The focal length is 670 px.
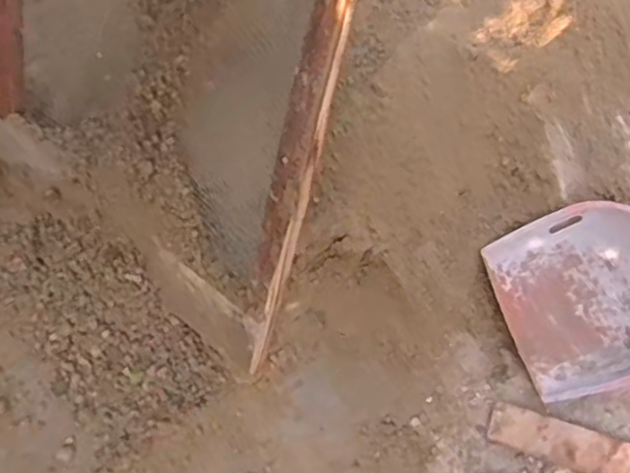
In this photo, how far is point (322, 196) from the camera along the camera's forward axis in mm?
1487

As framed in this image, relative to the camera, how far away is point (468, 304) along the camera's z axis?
5.072 feet

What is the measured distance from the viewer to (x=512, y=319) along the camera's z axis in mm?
1516

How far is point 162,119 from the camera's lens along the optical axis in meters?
1.44

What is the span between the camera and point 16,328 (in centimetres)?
162.2

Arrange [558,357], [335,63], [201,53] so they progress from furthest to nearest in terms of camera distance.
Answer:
1. [558,357]
2. [201,53]
3. [335,63]

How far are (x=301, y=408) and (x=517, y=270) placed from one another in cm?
58.9

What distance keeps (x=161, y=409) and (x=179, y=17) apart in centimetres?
83.0

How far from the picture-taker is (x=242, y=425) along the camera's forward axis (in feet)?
4.93

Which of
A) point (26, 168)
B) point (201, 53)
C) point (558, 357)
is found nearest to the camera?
point (201, 53)

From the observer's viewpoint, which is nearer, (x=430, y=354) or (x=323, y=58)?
(x=323, y=58)

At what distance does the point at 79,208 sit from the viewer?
5.417ft

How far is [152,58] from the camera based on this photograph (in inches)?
54.48

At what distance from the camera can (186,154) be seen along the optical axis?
57.74 inches

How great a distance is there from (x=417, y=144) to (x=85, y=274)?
815 mm

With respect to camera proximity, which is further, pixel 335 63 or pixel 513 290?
pixel 513 290

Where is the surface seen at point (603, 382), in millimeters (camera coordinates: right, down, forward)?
(648, 329, 1461)

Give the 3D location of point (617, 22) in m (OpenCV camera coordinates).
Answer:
(0.764, -0.541, 1.629)

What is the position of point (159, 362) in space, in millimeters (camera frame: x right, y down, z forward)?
(-348, 283, 1561)

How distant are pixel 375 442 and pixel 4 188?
1.15 meters

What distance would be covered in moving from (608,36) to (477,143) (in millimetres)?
463

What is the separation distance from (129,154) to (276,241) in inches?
16.69
